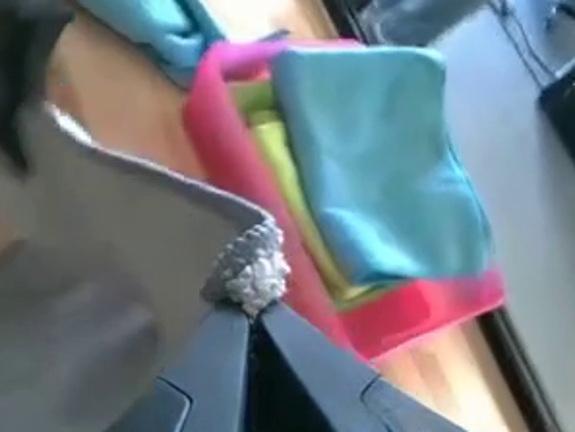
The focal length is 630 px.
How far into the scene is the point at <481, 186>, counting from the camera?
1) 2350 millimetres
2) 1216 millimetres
1)
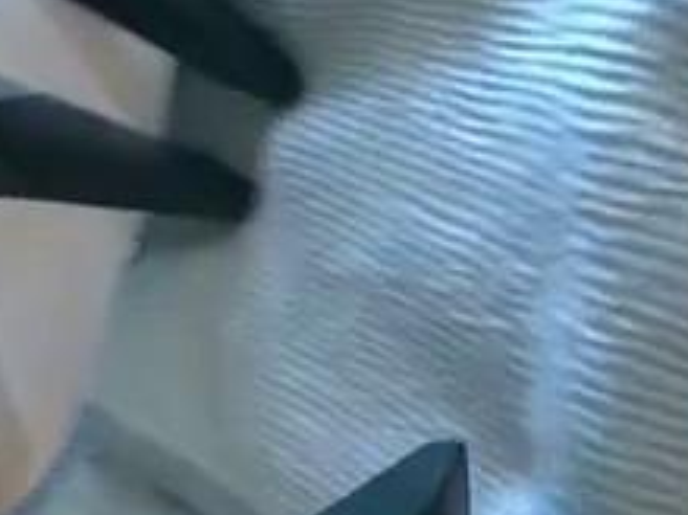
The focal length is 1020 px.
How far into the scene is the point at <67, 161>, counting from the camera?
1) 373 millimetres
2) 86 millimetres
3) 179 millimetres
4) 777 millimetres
3)
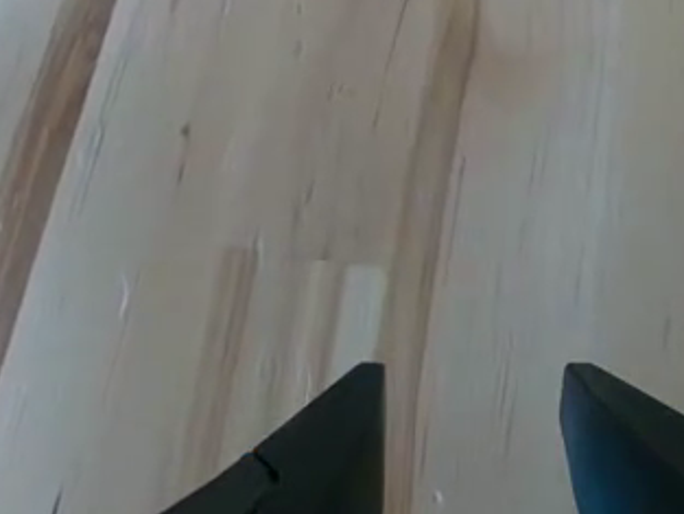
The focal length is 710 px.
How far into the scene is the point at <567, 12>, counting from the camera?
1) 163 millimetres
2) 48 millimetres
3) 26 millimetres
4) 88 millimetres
1)
